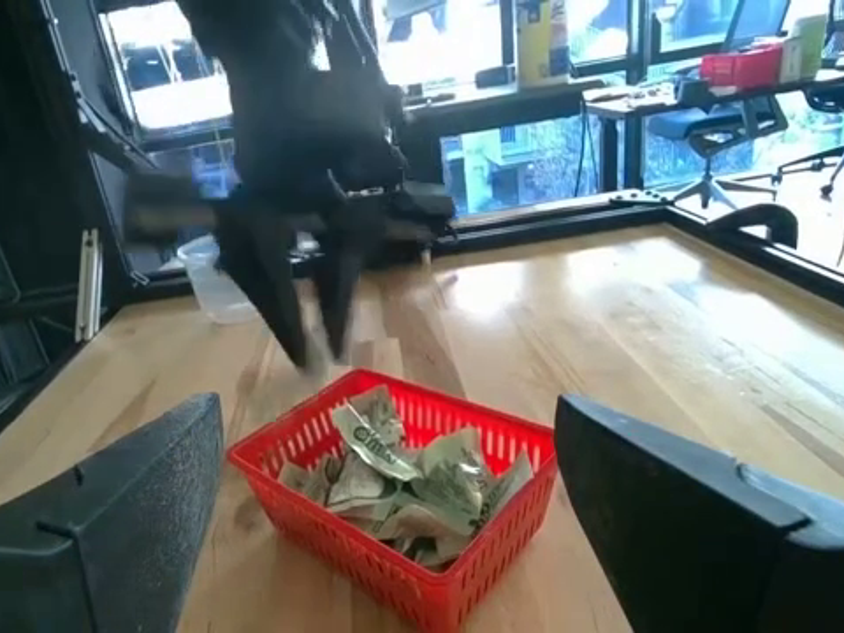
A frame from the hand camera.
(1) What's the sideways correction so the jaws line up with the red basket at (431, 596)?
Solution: 2.6 centimeters to the right
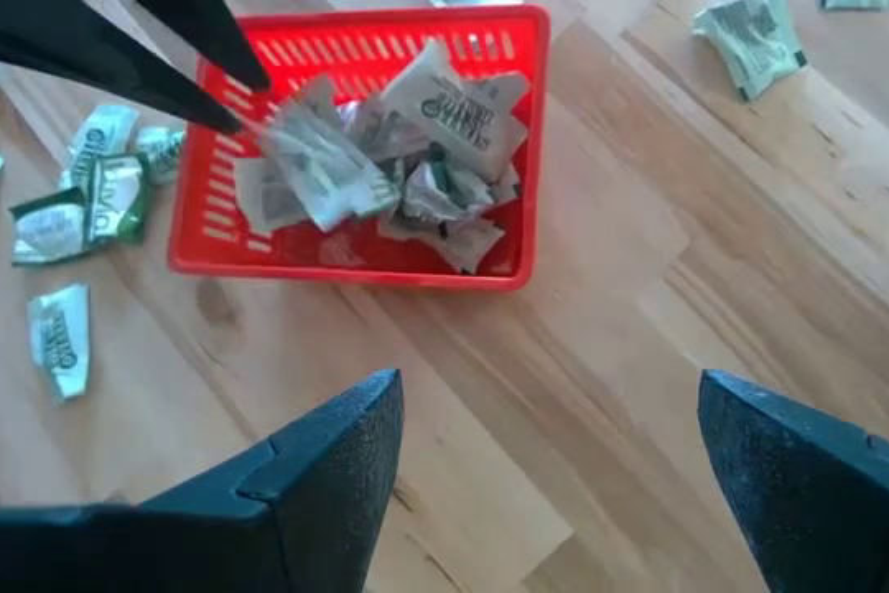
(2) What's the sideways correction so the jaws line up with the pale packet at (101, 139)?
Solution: 24.5 centimeters to the left
